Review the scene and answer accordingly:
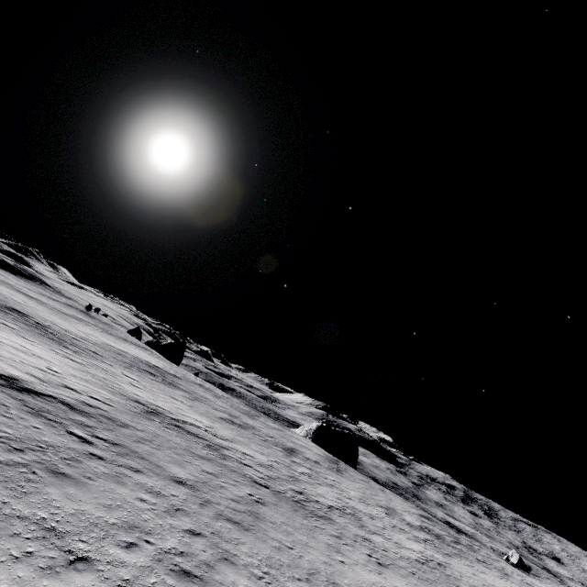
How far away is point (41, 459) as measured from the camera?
25.8ft

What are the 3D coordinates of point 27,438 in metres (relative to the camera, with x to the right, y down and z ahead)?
(-7.70, 4.20, 8.48)

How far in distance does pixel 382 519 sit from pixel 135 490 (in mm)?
22956

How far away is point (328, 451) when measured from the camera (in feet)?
188

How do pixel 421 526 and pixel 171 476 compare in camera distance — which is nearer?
pixel 171 476

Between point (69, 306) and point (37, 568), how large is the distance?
233 feet

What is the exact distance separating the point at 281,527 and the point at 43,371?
1415 centimetres

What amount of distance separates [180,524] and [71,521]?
123 inches

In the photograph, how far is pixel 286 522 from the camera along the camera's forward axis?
42.0 ft

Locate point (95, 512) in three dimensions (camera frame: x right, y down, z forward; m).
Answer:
(-4.70, 5.20, 6.98)

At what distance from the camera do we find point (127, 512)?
25.0 feet

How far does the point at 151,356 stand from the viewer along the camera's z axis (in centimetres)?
5456

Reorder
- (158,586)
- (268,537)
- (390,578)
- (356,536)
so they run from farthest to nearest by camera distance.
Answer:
(356,536)
(390,578)
(268,537)
(158,586)

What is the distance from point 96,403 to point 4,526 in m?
10.9

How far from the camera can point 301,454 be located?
35875 mm

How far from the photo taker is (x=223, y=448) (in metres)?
19.7

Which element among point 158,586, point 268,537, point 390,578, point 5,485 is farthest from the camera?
point 390,578

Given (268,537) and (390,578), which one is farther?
(390,578)

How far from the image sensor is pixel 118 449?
1101 cm

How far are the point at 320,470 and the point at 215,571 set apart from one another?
93.0 feet

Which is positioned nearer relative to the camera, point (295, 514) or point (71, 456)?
point (71, 456)

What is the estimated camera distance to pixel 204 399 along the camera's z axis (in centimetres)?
3847

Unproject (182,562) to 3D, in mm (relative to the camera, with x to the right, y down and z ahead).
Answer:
(-2606, 6295, 6863)
